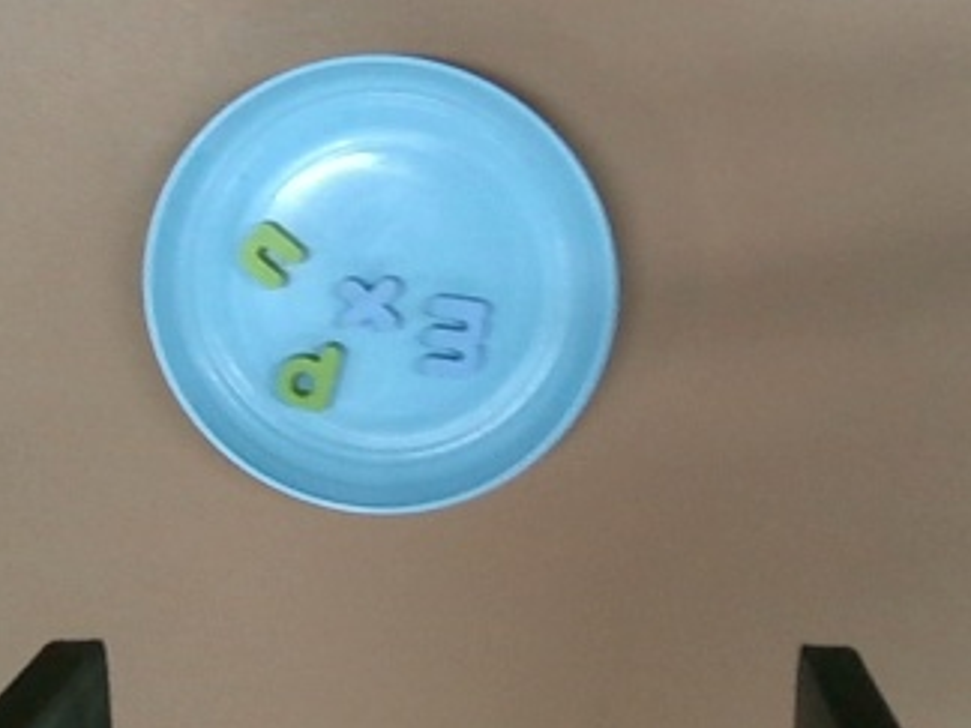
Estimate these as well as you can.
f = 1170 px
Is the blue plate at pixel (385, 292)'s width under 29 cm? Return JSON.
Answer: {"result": true}
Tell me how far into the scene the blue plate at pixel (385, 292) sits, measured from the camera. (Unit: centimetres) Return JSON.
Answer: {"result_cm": 51.2}
